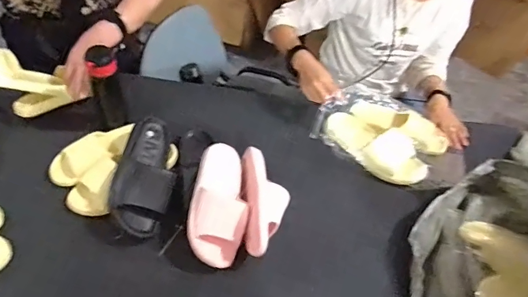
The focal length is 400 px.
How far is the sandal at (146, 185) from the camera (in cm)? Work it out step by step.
Edge pixels: (163, 122), (126, 232)
Real size: about 24.1 cm
Size in the image = sqrt((163 - 126)^2 + (232 - 122)^2) = 116 px
Distance = focal length * real size / size in the image = 400 * 24.1 / 116 = 83.1 cm
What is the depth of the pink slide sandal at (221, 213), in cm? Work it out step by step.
Edge pixels: (232, 147), (208, 266)
Real size: about 23.9 cm
Size in the image = sqrt((232 - 208)^2 + (266 - 147)^2) = 121 px
Distance = focal length * real size / size in the image = 400 * 23.9 / 121 = 79.0 cm
